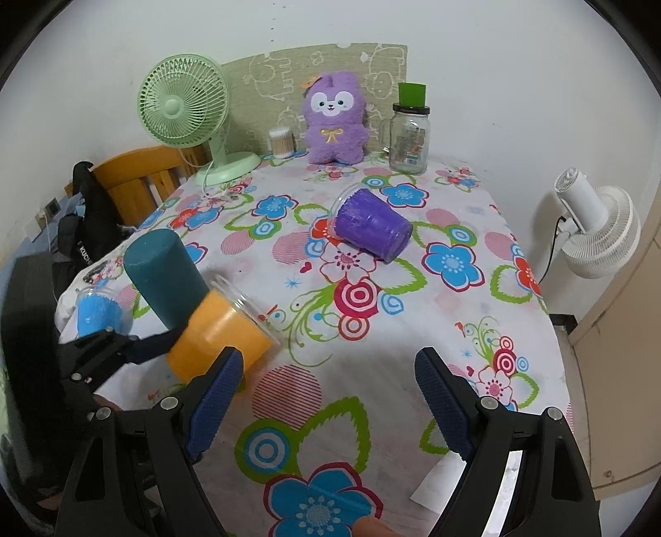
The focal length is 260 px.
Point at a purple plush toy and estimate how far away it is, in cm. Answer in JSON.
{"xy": [334, 107], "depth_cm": 42.8}
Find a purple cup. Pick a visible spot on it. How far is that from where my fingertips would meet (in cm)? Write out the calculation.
Where the fingertips would meet: pixel (330, 352), depth ≈ 12.9 cm
Purple cup: pixel (363, 220), depth ≈ 26.5 cm
Ahead = object depth - fingertip depth = 26.5 - 12.9 = 13.6 cm
Right of the fingertips ≈ 3.6 cm
Down from the fingertips ≈ -10.2 cm
Total distance = sqrt(ahead^2 + right^2 + down^2) = sqrt(13.6^2 + 3.6^2 + (-10.2)^2) = 17.4 cm
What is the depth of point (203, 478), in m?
0.140
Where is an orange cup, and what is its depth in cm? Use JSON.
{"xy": [226, 319], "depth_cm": 16.4}
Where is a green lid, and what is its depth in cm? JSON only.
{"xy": [412, 93], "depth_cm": 34.2}
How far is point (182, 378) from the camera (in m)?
0.158
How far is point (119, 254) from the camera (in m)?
0.368
